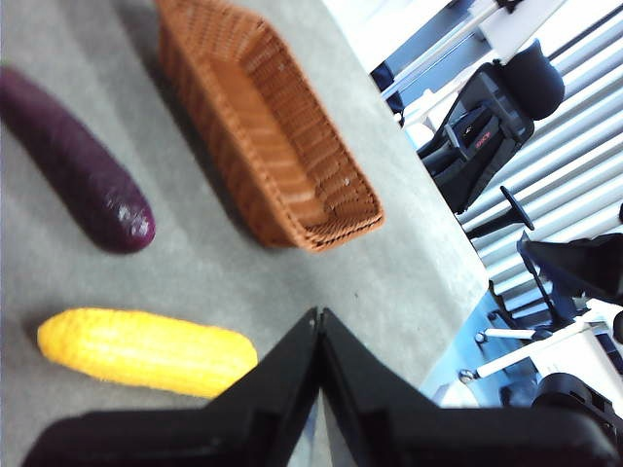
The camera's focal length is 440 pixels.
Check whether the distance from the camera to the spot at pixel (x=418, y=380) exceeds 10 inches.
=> Yes.
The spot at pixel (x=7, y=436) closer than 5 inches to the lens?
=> No.
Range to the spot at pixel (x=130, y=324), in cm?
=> I'd say 24.7 centimeters.
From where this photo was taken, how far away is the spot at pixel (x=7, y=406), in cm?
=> Maybe 21.8 centimeters.
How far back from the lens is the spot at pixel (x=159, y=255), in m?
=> Estimated at 0.330 meters.
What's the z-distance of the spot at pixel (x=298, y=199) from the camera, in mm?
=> It's 496 millimeters away.
